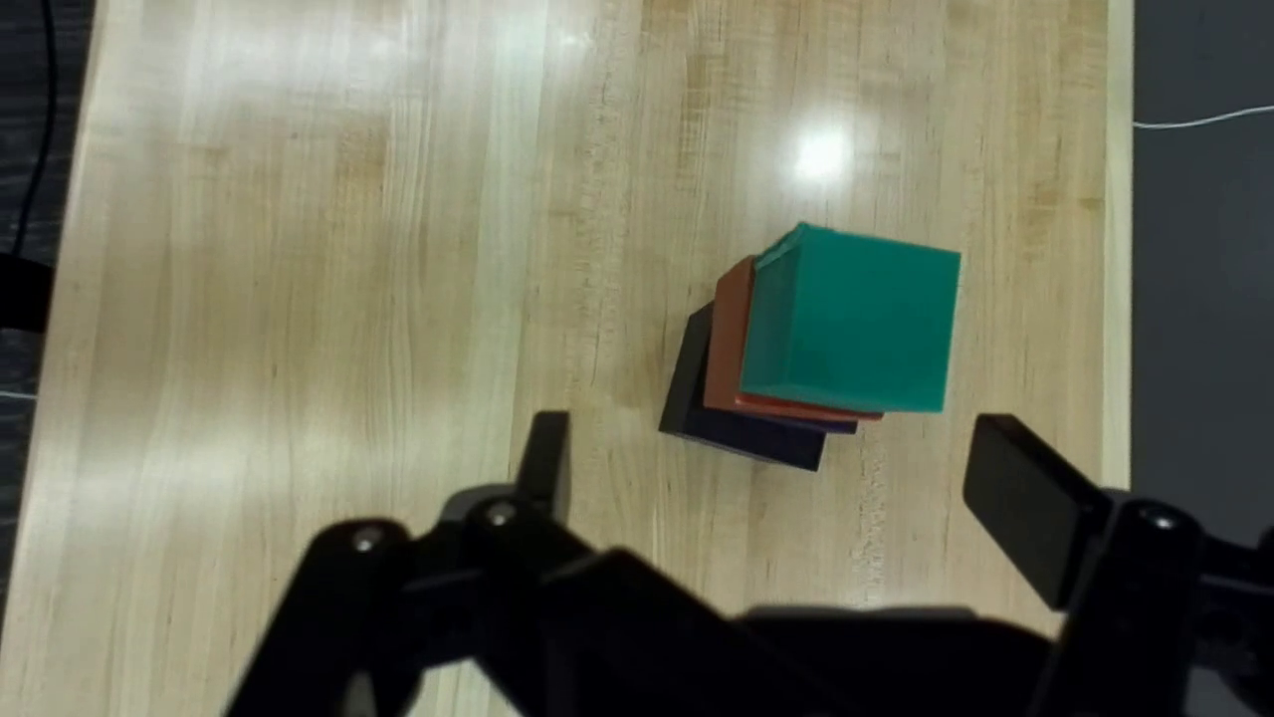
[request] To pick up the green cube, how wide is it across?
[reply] 2.3 in.
